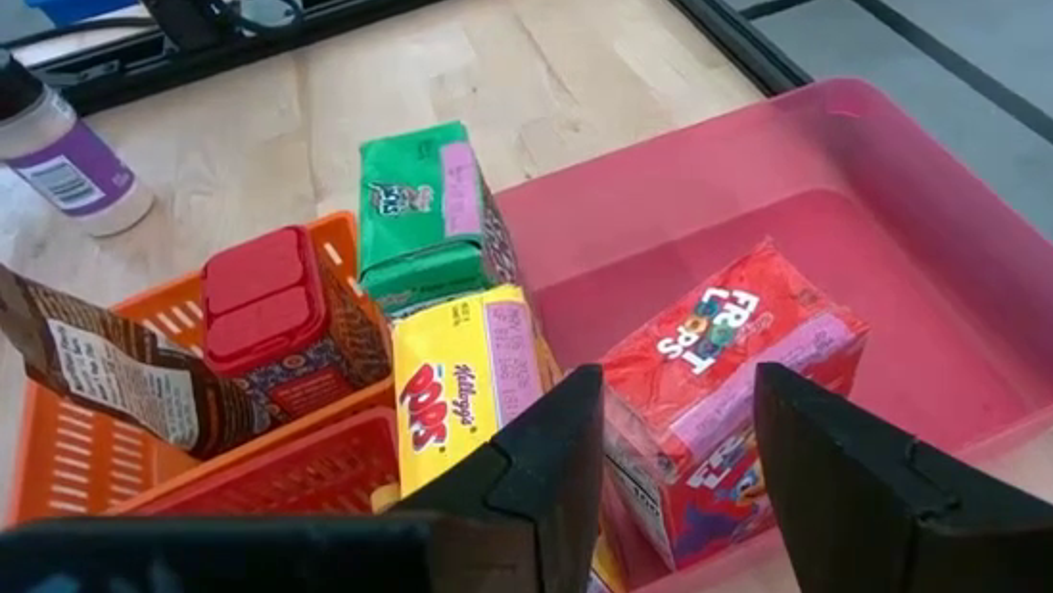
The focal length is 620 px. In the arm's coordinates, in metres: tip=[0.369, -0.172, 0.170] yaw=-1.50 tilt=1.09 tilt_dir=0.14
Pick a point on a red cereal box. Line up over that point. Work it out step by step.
Red cereal box: pixel (756, 317)
Spot straight below the gripper: (697, 566)
Error right in the picture ≈ 0.021 m
Error up in the picture ≈ 0.044 m
Picture right, in the arm's axes = (cos(yaw), sin(yaw)) = (cos(-1.50), sin(-1.50)) = (0.071, -0.997)
Picture up, in the arm's axes = (-sin(yaw), cos(yaw)) = (0.997, 0.071)
Move = error right · picture right + error up · picture up = 0.021 · (0.071, -0.997) + 0.044 · (0.997, 0.071) = (0.045, -0.018) m
Goal = tip + move = (0.369, -0.172) + (0.045, -0.018) = (0.414, -0.190) m
Length of the move = √(0.045² + (-0.018)²) = 0.048 m
Lined up before the move (within 0.02 m)? 0.048 ≥ 0.02, so no
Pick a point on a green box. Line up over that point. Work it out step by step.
Green box: pixel (436, 256)
Spot straight below the gripper: (697, 566)
Error right in the picture ≈ -0.074 m
Error up in the picture ≈ 0.077 m
Picture right, in the arm's axes = (cos(yaw), sin(yaw)) = (cos(-1.50), sin(-1.50)) = (0.071, -0.997)
Picture up, in the arm's axes = (-sin(yaw), cos(yaw)) = (0.997, 0.071)
Move = error right · picture right + error up · picture up = -0.074 · (0.071, -0.997) + 0.077 · (0.997, 0.071) = (0.072, 0.079) m
Goal = tip + move = (0.369, -0.172) + (0.072, 0.079) = (0.441, -0.093) m
Length of the move = √(0.072² + 0.079²) = 0.107 m
Lined up before the move (within 0.02 m)? 0.107 ≥ 0.02, so no
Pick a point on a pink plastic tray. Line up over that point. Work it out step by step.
Pink plastic tray: pixel (1007, 342)
Spot straight below the gripper: (697, 566)
Error right in the picture ≈ 0.144 m
Error up in the picture ≈ 0.104 m
Picture right, in the arm's axes = (cos(yaw), sin(yaw)) = (cos(-1.50), sin(-1.50)) = (0.071, -0.997)
Picture up, in the arm's axes = (-sin(yaw), cos(yaw)) = (0.997, 0.071)
Move = error right · picture right + error up · picture up = 0.144 · (0.071, -0.997) + 0.104 · (0.997, 0.071) = (0.114, -0.136) m
Goal = tip + move = (0.369, -0.172) + (0.114, -0.136) = (0.483, -0.308) m
Length of the move = √(0.114² + (-0.136)²) = 0.177 m
Lined up before the move (within 0.02 m)? 0.177 ≥ 0.02, so no
